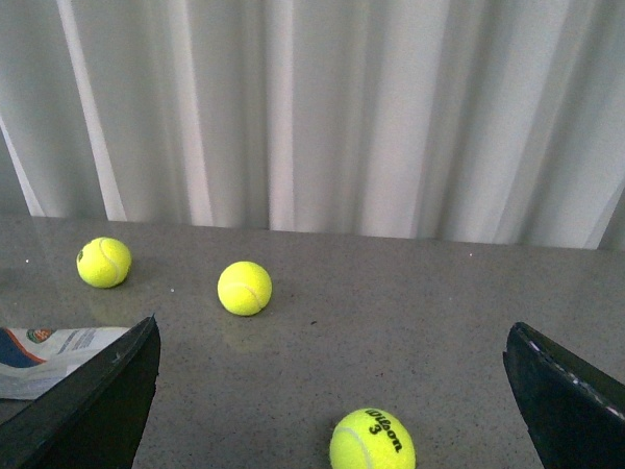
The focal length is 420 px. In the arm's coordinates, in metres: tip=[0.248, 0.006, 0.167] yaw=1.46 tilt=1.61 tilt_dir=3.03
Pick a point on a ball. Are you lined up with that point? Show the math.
Ball: pixel (371, 449)
Spot straight below the gripper: below the picture
Error right in the picture ≈ 0.048 m
Error up in the picture ≈ 0.123 m
Picture right, in the arm's axes = (cos(yaw), sin(yaw)) = (cos(1.46), sin(1.46)) = (0.111, 0.994)
Picture up, in the arm's axes = (-sin(yaw), cos(yaw)) = (-0.994, 0.111)
Move = error right × picture right + error up × picture up = 0.048 × (0.111, 0.994) + 0.123 × (-0.994, 0.111) = (-0.117, 0.061) m
New position = tip + move = (0.248, 0.006) + (-0.117, 0.061) = (0.131, 0.067) m
Length of the move = √((-0.117)² + 0.061²) = 0.132 m
Lined up (within 0.02 m)? 0.132 ≥ 0.02, so no
